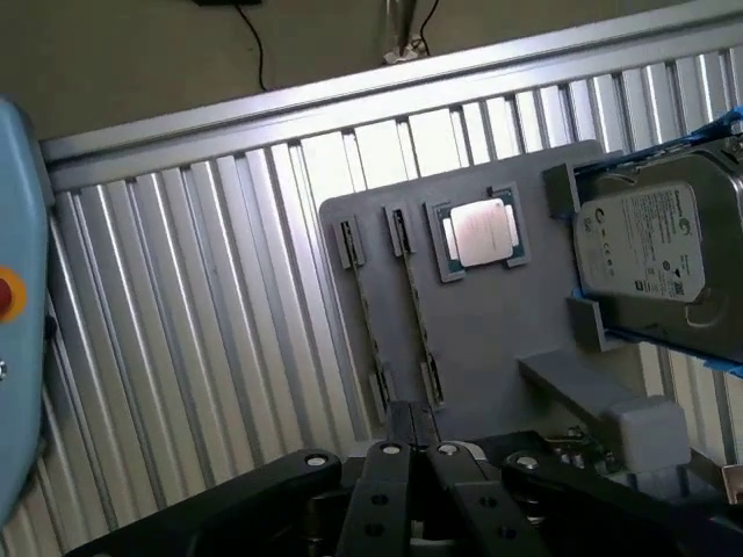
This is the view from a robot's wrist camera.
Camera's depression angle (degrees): 86°
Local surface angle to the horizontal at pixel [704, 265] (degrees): 87°
